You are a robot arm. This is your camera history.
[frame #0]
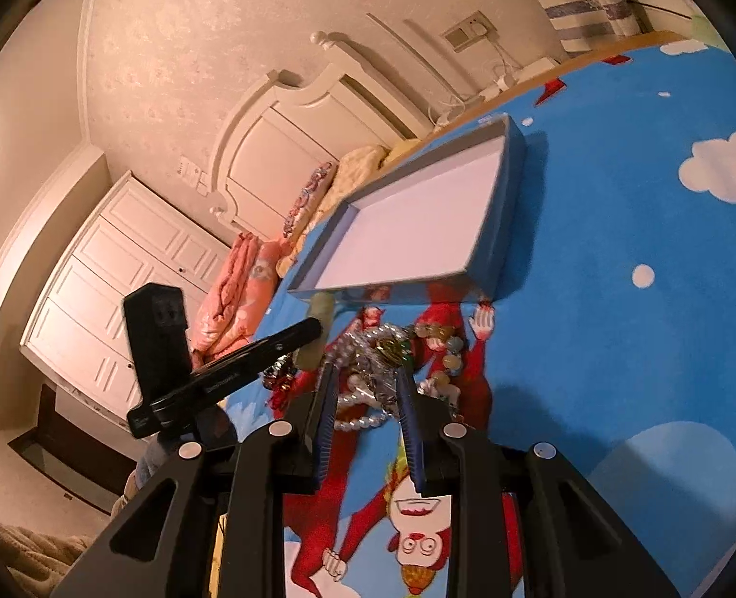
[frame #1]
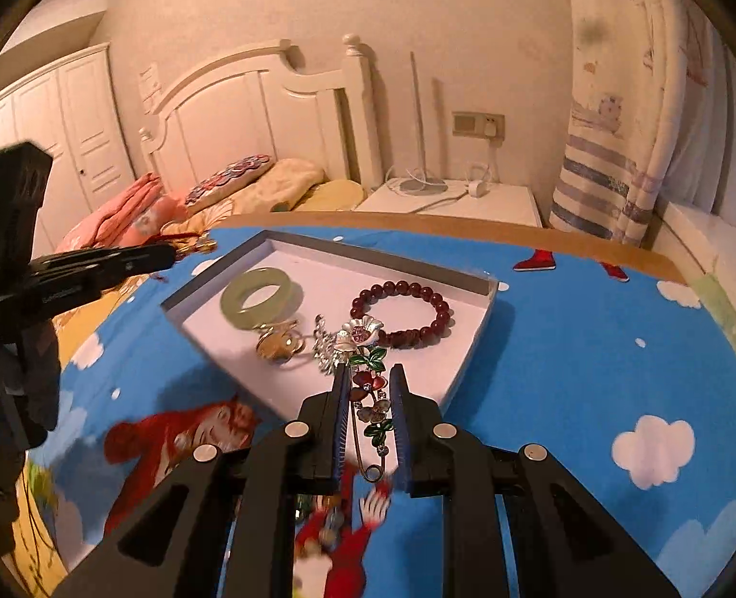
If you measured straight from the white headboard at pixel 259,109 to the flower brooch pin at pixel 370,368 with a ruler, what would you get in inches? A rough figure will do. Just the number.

49

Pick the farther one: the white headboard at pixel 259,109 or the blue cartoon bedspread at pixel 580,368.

white headboard

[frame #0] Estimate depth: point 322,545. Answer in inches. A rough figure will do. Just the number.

6

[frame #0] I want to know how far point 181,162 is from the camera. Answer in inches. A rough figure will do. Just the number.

62

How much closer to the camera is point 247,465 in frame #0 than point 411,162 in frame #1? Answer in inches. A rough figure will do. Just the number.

36

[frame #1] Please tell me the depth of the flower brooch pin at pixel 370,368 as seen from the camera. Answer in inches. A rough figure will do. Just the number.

5

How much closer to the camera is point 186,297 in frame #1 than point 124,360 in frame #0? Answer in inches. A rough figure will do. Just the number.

53

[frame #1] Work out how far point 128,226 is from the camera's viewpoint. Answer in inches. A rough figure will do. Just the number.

33

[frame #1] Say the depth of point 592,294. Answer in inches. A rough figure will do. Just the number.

9

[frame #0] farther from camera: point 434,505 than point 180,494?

Yes

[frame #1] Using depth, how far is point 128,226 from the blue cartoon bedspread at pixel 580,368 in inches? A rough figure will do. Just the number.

52

